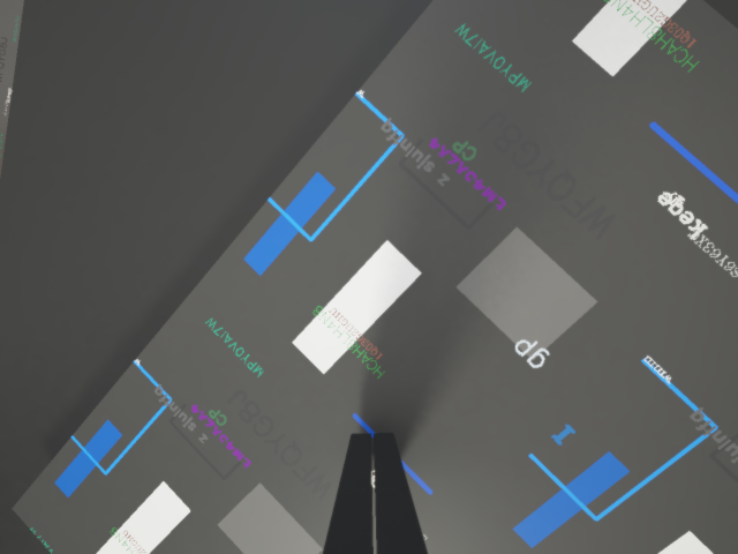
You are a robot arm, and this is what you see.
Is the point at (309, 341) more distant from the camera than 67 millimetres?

yes

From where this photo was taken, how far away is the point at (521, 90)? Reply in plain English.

Close to 94 millimetres.

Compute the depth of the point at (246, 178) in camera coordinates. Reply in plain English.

120 millimetres, roughly.

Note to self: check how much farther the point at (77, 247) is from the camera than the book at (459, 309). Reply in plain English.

33 millimetres, approximately.

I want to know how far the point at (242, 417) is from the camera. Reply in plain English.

Around 115 millimetres.

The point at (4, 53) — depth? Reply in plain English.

Depth: 969 millimetres.

